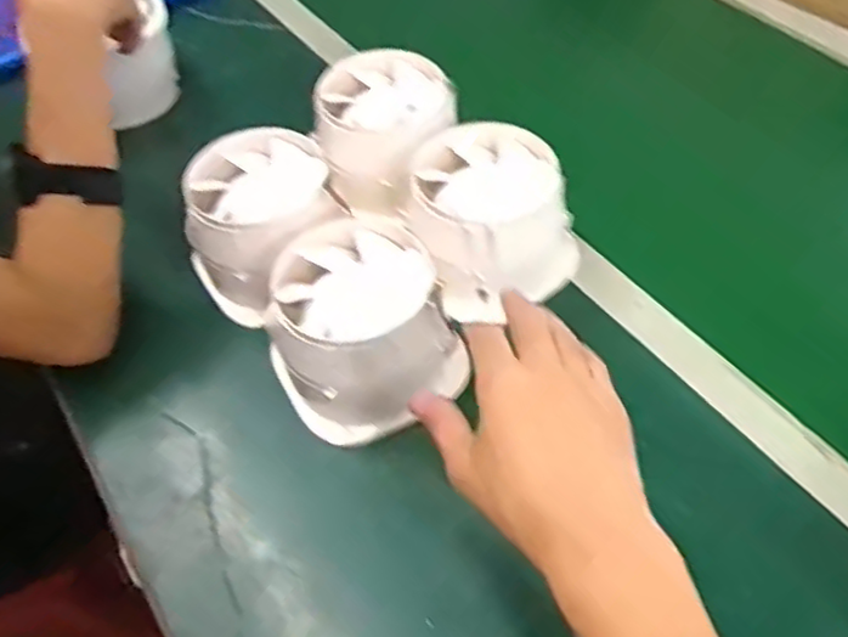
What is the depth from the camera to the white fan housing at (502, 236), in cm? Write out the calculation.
Opposite edges: (491, 122), (491, 324)
Real size parallel to the image plane ≈ 16.6 cm
Apparent size = 324 - 122 = 202 px
Focal length ≈ 770 px
Distance = focal length × real size / apparent size = 770 × 16.6 / 202 = 63.3 cm
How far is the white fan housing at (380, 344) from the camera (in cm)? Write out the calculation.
Opposite edges: (318, 225), (400, 430)
Real size parallel to the image plane ≈ 16.4 cm
Apparent size = √((400 - 318)² + (430 - 225)²) = 221 px
Distance = focal length × real size / apparent size = 770 × 16.4 / 221 = 57.1 cm
